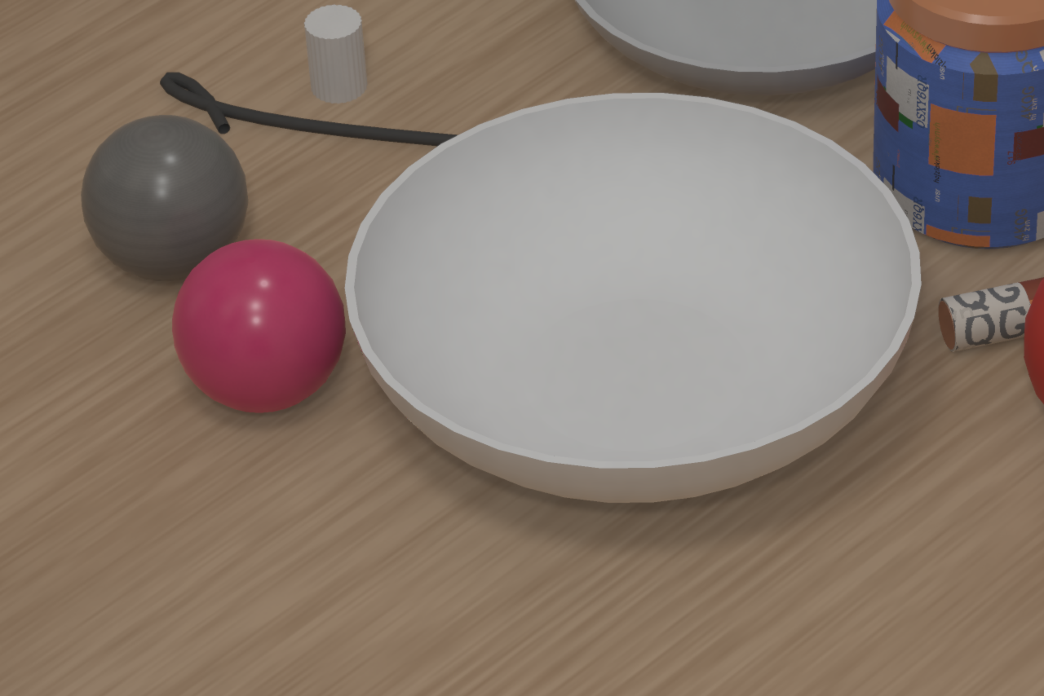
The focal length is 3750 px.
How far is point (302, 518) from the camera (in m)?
1.200
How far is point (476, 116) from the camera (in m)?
1.351
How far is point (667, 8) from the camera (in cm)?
138.7
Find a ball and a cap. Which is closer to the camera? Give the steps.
Ball: pixel (258, 325), depth ≈ 119.9 cm
Cap: pixel (336, 54), depth ≈ 134.6 cm
Comparison: 119.9 < 134.6
Closer: ball
